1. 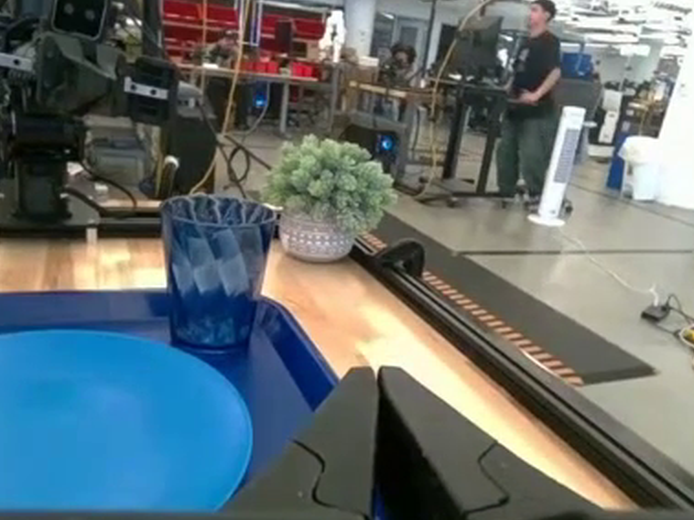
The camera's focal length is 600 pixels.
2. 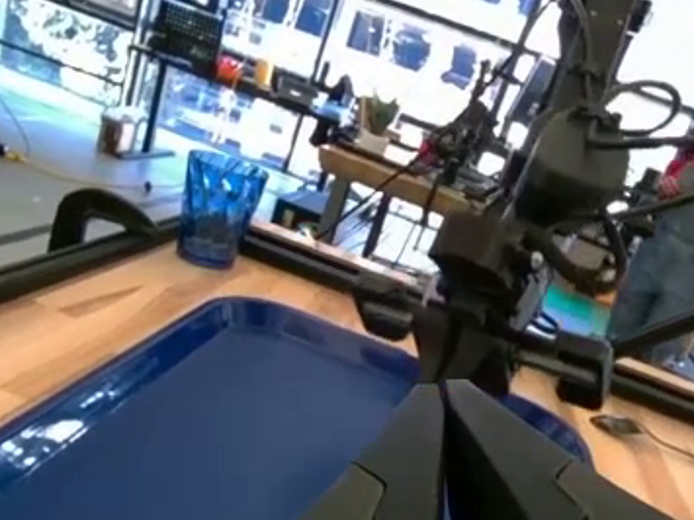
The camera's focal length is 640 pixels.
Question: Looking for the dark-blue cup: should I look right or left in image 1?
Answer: Left

